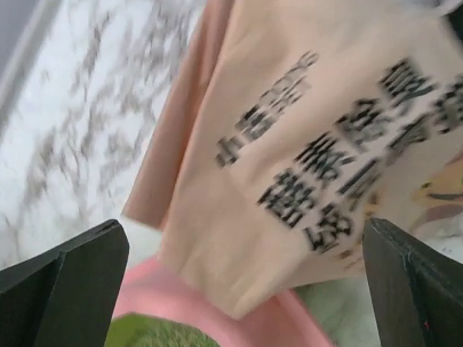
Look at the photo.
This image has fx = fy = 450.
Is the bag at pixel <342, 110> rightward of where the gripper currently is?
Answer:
yes
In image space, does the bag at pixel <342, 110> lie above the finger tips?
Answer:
Yes.
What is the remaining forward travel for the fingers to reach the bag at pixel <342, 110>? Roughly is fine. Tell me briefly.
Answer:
0.07 meters along the approach axis.
